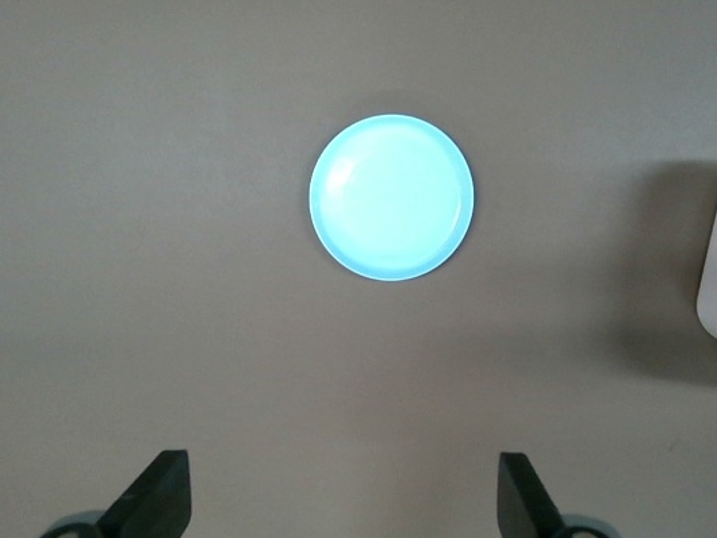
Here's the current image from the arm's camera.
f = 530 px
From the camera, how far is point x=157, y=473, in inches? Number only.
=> 5.3
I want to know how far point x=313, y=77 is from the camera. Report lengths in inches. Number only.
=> 23.7
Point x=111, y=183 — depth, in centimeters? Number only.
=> 63.6
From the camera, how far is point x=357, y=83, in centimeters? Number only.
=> 60.0
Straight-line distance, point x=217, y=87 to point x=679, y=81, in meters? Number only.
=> 0.521
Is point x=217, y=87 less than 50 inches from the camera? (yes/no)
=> yes
